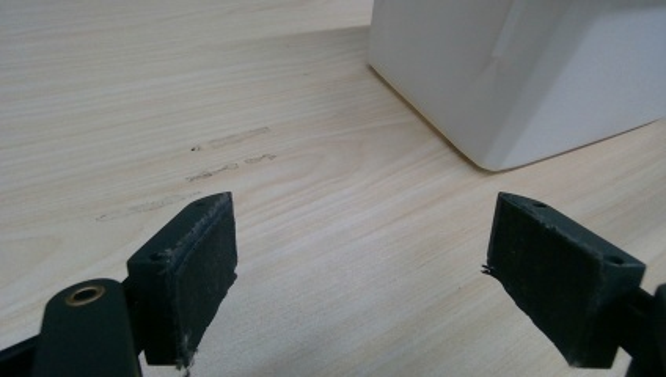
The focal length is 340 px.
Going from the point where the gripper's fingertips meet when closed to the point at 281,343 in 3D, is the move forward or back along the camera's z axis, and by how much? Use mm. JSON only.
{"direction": "forward", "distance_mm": 27}

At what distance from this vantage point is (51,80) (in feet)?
0.81

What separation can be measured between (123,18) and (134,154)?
0.672 ft

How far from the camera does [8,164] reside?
0.19 meters

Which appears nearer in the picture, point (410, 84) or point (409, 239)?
point (409, 239)

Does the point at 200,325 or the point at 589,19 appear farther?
the point at 589,19

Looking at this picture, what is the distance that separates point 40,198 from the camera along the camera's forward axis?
0.582 ft

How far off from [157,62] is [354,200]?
207 mm

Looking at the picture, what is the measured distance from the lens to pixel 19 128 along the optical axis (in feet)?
0.69

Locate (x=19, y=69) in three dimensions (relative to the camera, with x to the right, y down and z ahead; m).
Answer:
(-0.234, -0.089, 0.253)

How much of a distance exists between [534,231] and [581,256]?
0.01m

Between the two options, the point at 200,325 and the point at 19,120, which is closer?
the point at 200,325

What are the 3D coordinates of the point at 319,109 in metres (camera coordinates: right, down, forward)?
(-0.010, -0.059, 0.253)

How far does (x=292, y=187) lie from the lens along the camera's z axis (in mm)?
198

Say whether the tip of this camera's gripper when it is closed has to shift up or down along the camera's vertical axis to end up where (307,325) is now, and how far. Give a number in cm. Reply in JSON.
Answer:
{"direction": "down", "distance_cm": 5.1}

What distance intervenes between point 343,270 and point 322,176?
0.06 meters

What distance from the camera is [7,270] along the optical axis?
15.0cm

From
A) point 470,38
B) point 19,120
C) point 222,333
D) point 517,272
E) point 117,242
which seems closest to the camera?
point 517,272

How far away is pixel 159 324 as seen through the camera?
0.07 meters

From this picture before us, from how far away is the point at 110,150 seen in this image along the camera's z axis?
0.21 m

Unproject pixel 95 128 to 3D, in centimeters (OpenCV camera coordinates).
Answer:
(-15.3, -3.9, 21.8)

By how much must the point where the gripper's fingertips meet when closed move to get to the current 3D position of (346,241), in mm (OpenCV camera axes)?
(-3, 20, 64)

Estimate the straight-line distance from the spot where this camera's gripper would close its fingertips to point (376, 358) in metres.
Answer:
0.07

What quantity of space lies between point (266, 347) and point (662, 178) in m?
0.28

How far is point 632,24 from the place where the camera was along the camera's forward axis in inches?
6.59

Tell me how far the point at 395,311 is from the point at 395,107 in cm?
16.1

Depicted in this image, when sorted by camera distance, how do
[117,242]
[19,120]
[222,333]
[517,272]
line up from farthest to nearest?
[19,120] → [117,242] → [222,333] → [517,272]
